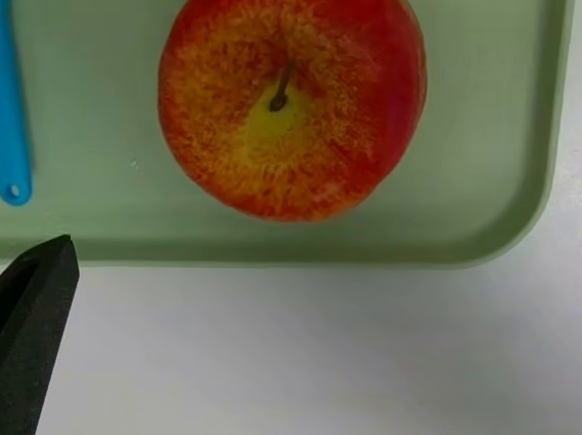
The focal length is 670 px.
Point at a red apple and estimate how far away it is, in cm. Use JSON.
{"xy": [292, 73], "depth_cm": 17.2}
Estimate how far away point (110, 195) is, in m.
0.267
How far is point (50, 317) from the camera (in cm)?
10.6
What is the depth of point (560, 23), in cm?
21.8
